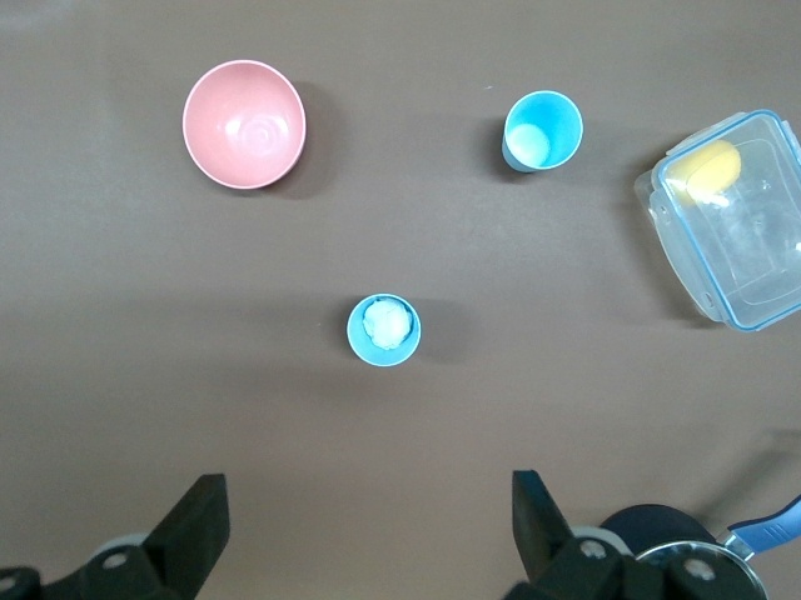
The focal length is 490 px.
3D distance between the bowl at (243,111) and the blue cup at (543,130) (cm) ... 34
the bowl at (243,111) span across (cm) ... 13
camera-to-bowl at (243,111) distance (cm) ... 55
